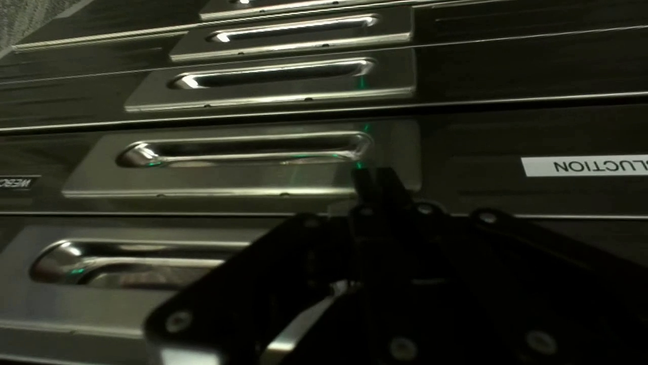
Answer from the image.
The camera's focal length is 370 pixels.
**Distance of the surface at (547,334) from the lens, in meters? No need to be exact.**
0.07

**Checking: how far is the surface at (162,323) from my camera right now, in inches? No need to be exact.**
3

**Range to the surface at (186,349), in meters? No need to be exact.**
0.07

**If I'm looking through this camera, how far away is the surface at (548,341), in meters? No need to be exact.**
0.07

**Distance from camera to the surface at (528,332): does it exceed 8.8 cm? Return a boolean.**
false

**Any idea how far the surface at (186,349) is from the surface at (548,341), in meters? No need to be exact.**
0.07

